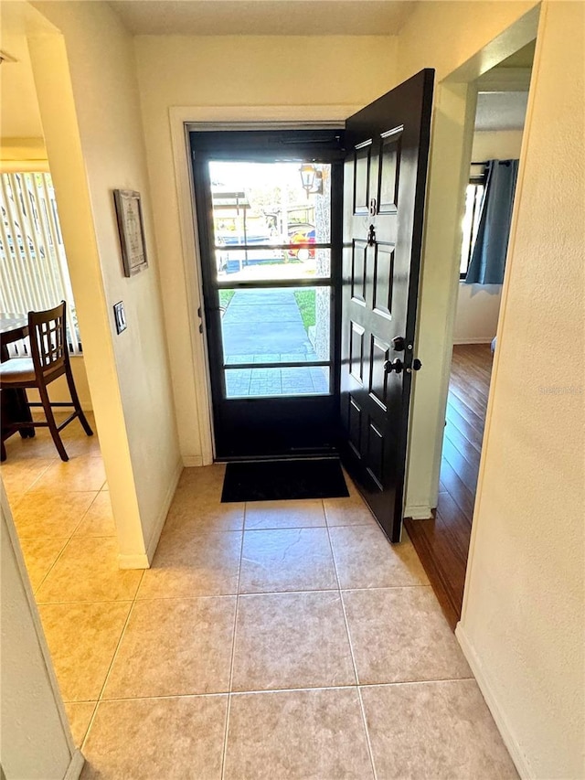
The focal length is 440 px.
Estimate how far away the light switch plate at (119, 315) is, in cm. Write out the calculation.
Opposite edges: (117, 302), (122, 333)
Real span ≈ 13.3 cm
Apparent span = sqrt((122 - 117)^2 + (333 - 302)^2) = 31 px
Depth = focal length * real span / apparent span = 440 * 13.3 / 31 = 188.8 cm
